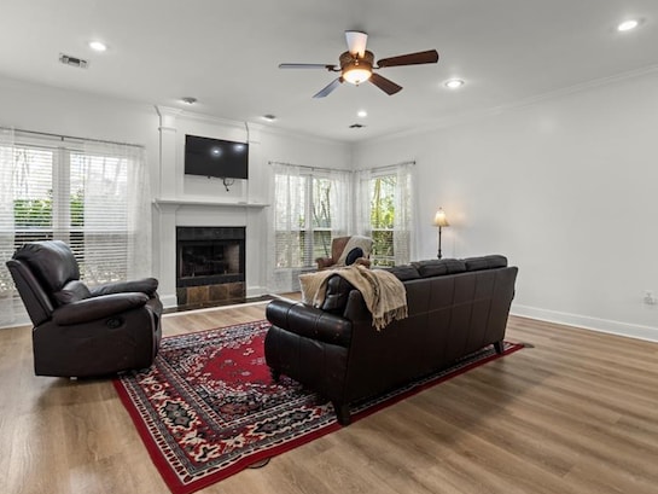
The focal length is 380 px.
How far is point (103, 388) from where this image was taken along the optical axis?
2.67 metres

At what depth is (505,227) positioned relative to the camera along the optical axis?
17.1ft

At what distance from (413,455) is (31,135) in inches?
202

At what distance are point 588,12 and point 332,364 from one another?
3.23m

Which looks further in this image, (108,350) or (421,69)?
(421,69)

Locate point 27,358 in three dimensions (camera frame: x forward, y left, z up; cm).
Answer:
(325, 266, -98)

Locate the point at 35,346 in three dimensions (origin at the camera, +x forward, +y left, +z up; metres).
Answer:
(2.62, 2.09, -0.70)

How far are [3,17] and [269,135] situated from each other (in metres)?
3.76

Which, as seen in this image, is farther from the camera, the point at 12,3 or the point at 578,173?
the point at 578,173

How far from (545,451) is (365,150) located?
605 cm

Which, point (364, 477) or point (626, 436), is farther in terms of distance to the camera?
point (626, 436)

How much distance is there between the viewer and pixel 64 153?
450 centimetres

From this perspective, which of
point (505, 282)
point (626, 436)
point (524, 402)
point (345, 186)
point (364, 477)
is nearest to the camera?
point (364, 477)

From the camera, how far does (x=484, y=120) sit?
539cm

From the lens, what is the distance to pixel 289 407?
241cm

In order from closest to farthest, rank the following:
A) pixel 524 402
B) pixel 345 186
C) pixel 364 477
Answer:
pixel 364 477
pixel 524 402
pixel 345 186

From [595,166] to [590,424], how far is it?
3.22 metres

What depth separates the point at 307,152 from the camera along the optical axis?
6.84m

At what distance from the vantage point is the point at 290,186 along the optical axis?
21.5 ft

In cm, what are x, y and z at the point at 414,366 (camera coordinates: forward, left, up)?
(266, -60, -84)

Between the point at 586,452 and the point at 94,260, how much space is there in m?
5.16

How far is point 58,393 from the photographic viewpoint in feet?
8.47

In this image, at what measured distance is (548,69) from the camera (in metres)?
3.98
